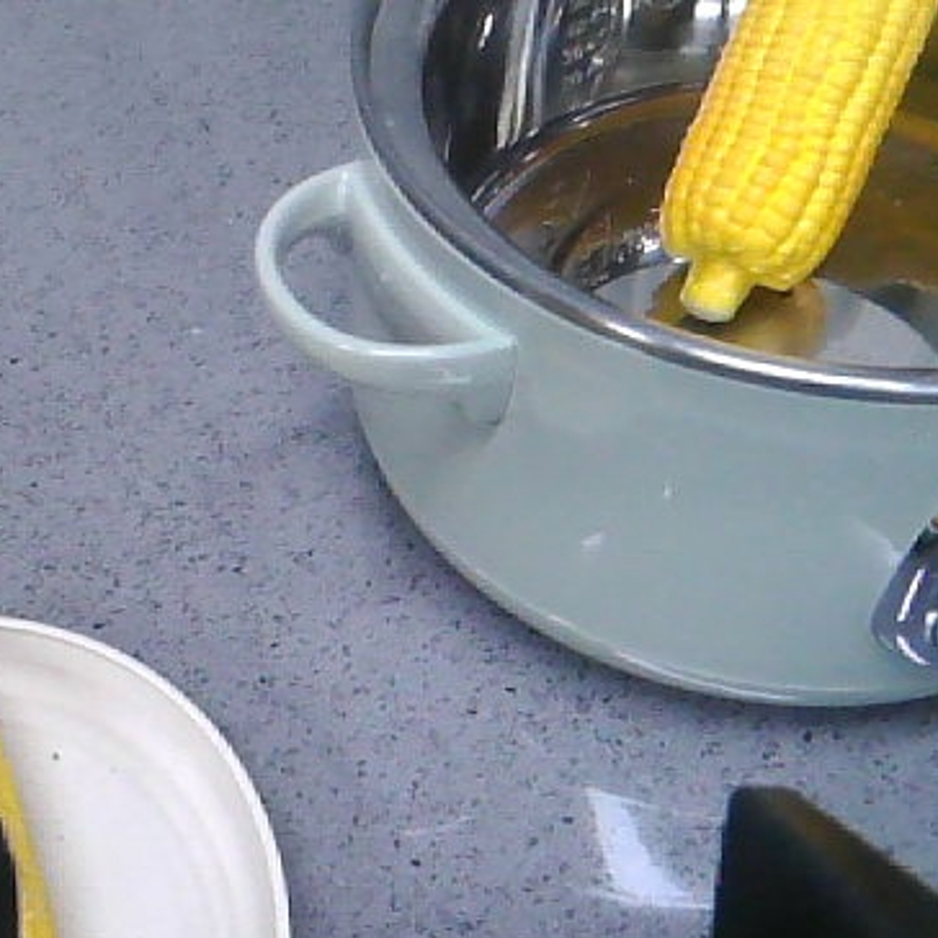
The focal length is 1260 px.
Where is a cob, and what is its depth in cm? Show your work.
Pixel: (810, 78)
Endpoints: (698, 107), (864, 178)
Apparent size = √((864 - 698)² + (178 - 107)²) = 181 px
Physical size ≈ 4.9 cm
Depth = focal length × physical size / apparent size = 1260 × 4.9 / 181 = 34.1 cm
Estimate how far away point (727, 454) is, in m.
0.255
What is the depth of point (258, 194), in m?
0.471
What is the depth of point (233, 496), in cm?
38.8
